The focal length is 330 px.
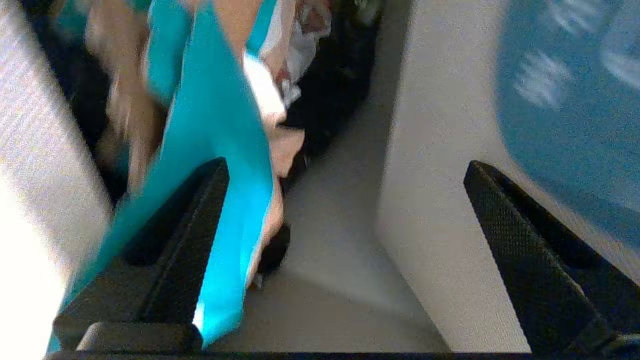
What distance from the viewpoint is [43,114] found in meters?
0.069

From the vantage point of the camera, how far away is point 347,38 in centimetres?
47.3

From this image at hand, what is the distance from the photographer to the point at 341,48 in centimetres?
48.5

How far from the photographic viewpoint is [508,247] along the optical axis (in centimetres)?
9.3

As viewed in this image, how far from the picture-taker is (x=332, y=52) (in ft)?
1.600

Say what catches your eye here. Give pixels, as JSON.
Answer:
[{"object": "turquoise trash", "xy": [220, 125]}]

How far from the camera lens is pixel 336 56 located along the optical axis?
494 mm

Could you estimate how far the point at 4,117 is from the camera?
0.202ft

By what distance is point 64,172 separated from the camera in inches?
2.99

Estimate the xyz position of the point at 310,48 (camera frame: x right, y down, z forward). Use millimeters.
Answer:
(-14, -191, 454)
